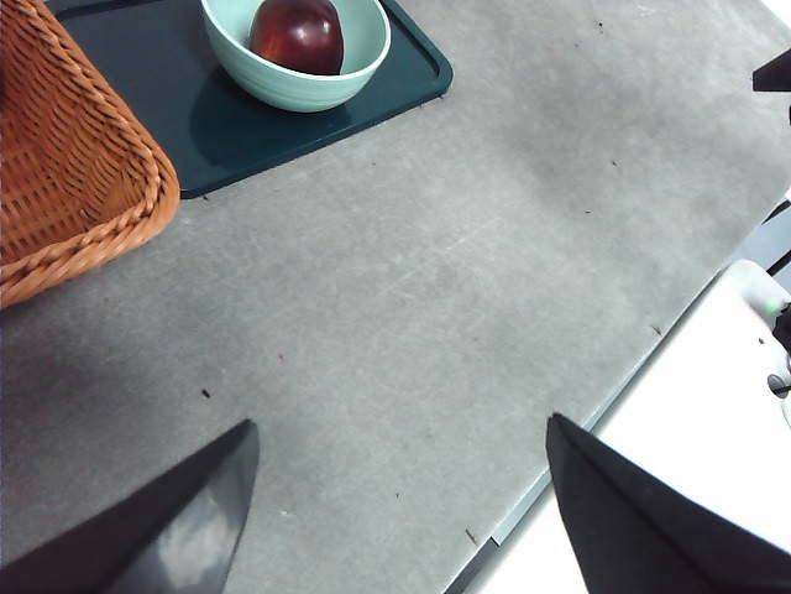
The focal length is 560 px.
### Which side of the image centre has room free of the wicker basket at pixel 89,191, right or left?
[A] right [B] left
A

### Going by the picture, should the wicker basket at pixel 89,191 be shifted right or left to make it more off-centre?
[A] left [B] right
A

